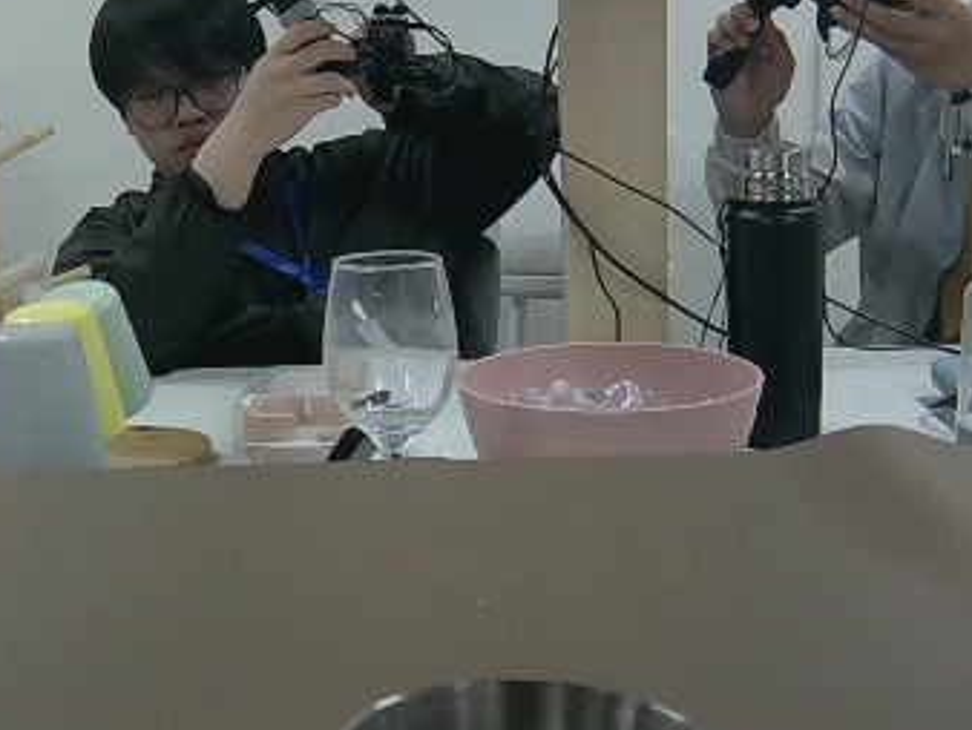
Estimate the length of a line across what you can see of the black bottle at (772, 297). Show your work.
Real size ≈ 6.9 cm
Edges: (729, 297), (823, 297)
Apparent size = 823 - 729 = 94 px
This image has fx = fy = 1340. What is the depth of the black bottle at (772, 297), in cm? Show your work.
Distance = focal length · real size / apparent size = 1340 · 6.9 / 94 = 98.4 cm
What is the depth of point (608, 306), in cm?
124.7
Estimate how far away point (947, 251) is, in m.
1.496
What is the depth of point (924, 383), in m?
1.180
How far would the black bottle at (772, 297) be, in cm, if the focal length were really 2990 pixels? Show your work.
Distance = focal length · real size / apparent size = 2990 · 6.9 / 94 = 219.5 cm
